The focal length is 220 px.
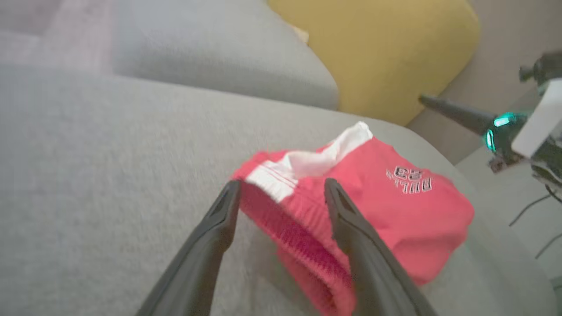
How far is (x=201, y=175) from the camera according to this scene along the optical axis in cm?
16.9

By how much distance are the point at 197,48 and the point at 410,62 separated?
1.787ft

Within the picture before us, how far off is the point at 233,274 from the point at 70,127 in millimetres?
158

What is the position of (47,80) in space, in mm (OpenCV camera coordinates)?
(-204, -76, 175)

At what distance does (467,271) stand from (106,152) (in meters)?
0.392

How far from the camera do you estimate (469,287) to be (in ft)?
0.766

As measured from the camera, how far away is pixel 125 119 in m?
0.178

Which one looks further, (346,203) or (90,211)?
(90,211)

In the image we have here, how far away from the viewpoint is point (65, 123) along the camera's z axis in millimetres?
150

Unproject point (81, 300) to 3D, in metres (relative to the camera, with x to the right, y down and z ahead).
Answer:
(-0.093, 0.062, 0.094)

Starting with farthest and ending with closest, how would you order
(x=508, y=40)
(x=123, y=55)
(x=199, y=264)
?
1. (x=508, y=40)
2. (x=123, y=55)
3. (x=199, y=264)

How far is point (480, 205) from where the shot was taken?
0.442 metres

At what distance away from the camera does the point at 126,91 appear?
0.205 meters

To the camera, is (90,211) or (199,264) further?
(90,211)

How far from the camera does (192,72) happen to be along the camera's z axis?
0.410 metres

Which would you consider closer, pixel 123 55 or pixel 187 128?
pixel 187 128

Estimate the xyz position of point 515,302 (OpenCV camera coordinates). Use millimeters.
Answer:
(316, 183, 266)

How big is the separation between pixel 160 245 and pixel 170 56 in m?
0.380

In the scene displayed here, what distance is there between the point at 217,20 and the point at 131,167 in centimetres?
49.4

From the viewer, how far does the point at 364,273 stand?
0.063m

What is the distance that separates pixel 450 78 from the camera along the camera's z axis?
2.293ft

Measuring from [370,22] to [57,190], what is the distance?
76.8cm

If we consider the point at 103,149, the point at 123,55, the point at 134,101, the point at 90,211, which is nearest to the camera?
the point at 90,211
